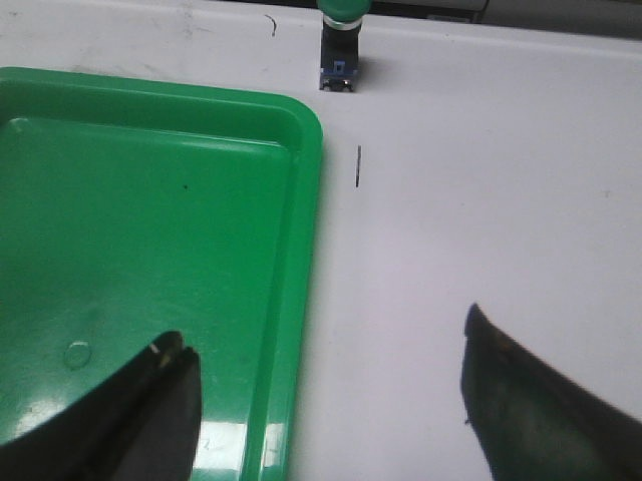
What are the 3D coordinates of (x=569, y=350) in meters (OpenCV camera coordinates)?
(0.158, 0.076, 0.314)

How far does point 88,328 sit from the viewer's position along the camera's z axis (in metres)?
0.302

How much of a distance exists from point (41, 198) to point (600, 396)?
383 millimetres

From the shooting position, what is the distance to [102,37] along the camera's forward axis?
422 millimetres

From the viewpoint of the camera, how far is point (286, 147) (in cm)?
37.1

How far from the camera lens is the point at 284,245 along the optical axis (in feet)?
1.052

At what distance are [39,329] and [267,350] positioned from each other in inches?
5.46

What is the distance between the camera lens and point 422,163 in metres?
0.377

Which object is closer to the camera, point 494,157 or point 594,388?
point 594,388

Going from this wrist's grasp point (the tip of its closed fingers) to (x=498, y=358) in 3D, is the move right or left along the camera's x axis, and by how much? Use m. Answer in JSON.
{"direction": "right", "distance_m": 0.031}

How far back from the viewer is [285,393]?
264 mm

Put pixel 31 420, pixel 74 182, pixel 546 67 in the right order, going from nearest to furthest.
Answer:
pixel 31 420 → pixel 74 182 → pixel 546 67

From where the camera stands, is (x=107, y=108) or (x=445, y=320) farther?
(x=107, y=108)

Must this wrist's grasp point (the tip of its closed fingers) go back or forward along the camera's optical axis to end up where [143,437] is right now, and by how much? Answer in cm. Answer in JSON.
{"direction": "back", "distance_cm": 3.0}

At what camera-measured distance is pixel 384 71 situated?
421mm

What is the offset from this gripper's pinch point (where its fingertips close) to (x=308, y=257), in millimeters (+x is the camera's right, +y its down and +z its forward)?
(-9, -15, 188)

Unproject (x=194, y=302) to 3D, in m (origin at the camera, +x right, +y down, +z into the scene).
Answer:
(-0.078, 0.046, 0.313)

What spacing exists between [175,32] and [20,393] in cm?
30.5

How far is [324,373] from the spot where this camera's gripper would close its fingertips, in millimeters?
189

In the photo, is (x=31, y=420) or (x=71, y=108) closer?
(x=31, y=420)

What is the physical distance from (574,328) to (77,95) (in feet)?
1.232

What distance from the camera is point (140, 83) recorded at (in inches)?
14.12

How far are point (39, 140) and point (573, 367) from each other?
0.396 meters

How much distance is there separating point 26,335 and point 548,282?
1.091 feet

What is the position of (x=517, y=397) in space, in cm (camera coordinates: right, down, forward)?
(3.5, 2.9, 8.6)

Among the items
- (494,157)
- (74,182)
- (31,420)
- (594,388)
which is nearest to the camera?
(31,420)

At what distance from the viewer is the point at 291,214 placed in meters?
0.324
